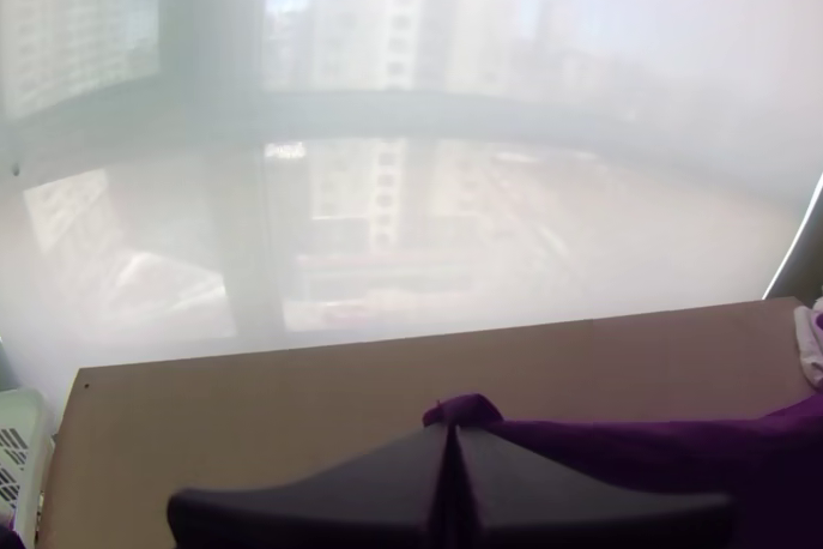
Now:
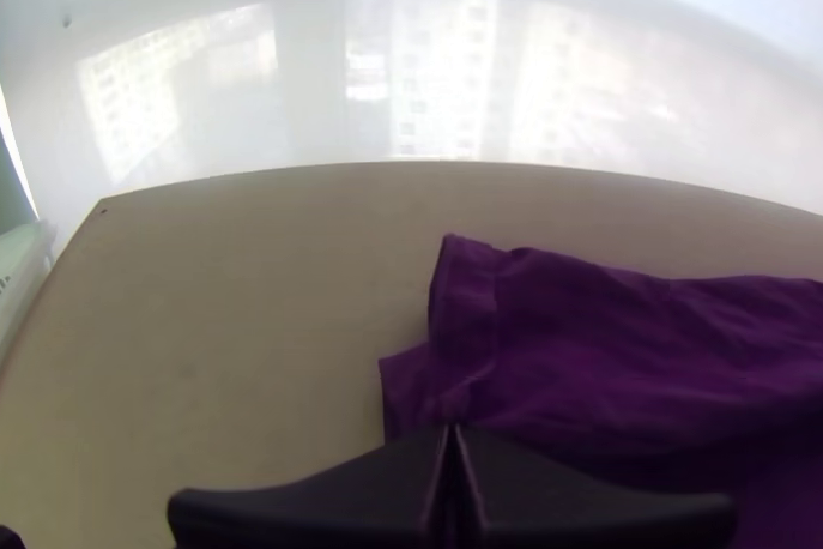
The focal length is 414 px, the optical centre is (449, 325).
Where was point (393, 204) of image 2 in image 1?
[324, 395]
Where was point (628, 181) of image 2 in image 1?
[509, 337]
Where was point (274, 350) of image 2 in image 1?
hidden
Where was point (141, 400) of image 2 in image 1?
out of view
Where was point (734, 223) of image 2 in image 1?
[603, 355]
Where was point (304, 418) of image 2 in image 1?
out of view
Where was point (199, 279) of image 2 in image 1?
[195, 468]
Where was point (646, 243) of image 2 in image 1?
[517, 403]
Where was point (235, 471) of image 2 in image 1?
out of view
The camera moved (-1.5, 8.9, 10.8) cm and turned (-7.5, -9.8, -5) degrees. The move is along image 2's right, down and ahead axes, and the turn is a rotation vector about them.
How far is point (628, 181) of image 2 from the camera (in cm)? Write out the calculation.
Match in image 1: (509, 337)
Lens distortion: too large to triangulate
Depth by eye: about 32.1 cm
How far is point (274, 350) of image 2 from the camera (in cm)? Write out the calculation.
Match in image 1: hidden, so can't triangulate
Depth by eye: about 18.8 cm
